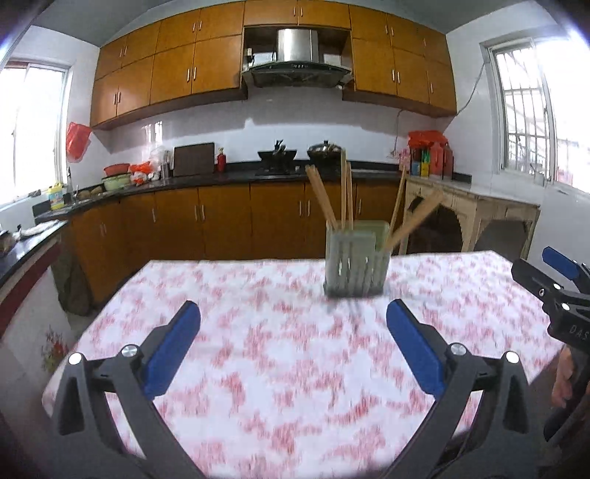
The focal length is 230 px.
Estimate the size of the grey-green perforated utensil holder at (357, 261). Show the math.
Actual size ≈ 15.7 cm
Edges: (357, 220), (357, 296)
Apparent size = 296 - 220 = 76 px
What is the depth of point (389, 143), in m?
1.997
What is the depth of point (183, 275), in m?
0.521
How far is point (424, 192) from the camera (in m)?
1.285
